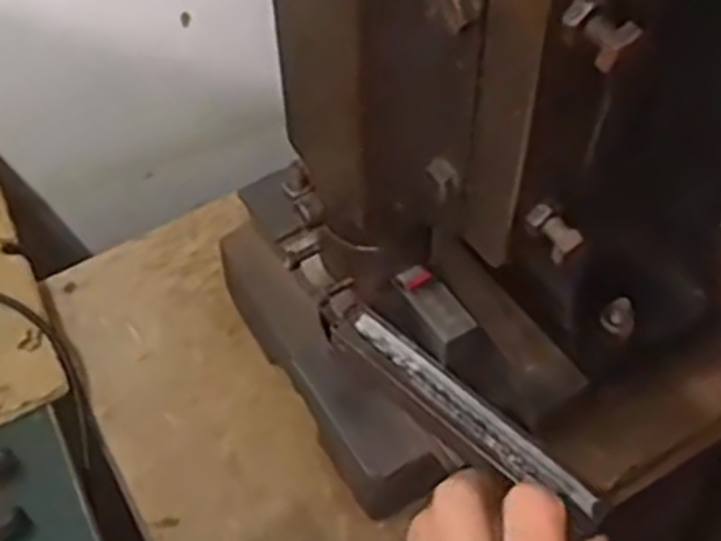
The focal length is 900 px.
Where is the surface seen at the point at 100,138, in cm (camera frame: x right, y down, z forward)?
(-20.5, -10.3, 69.9)

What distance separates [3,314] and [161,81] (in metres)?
0.240

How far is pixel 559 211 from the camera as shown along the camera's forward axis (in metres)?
0.312

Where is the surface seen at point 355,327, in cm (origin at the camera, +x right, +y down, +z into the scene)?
(-0.3, 2.7, 43.4)

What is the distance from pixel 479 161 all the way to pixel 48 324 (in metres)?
0.316

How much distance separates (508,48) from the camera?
0.878 ft

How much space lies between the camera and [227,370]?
20.98 inches

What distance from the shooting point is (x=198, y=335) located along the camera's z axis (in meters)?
0.546

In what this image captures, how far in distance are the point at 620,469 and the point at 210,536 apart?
0.735ft

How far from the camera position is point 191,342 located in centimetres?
54.4

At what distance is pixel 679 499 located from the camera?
113.8cm

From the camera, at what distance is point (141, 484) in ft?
1.606

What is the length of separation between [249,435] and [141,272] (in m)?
0.138

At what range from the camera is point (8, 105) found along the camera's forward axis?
646 millimetres

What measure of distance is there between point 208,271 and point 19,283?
11.6 cm

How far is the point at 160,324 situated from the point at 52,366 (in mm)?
70

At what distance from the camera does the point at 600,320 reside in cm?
50.1

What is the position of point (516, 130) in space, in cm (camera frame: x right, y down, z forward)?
(4.9, -4.4, 28.7)
